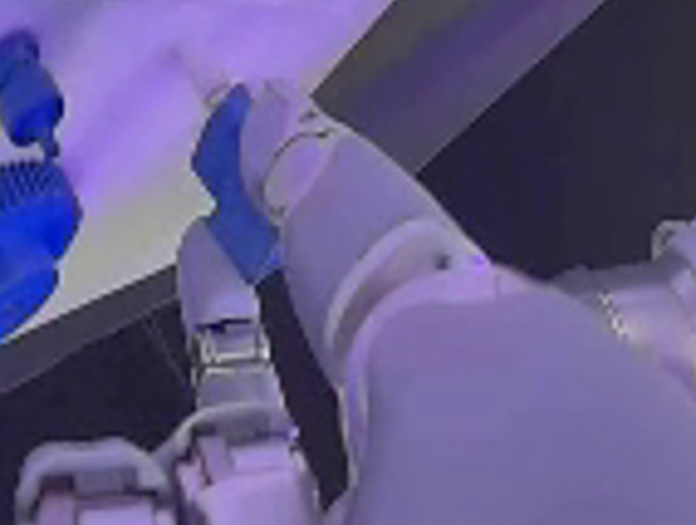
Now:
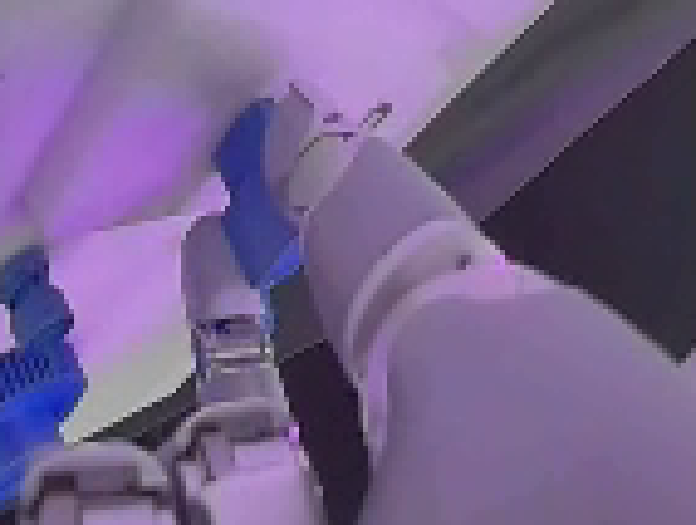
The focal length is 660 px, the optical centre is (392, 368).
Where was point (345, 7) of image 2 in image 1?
out of view
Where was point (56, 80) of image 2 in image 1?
out of view
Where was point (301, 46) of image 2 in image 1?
out of view
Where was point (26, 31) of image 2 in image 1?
out of view
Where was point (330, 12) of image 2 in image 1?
out of view
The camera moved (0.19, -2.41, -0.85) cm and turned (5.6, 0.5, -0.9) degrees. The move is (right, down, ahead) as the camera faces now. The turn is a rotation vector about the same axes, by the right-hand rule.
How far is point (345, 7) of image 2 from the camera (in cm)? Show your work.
Match in image 1: out of view, so can't triangulate
Estimated depth ~ 12.5 cm
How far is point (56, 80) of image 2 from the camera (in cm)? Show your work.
Match in image 1: out of view, so can't triangulate
Estimated depth ~ 9.1 cm
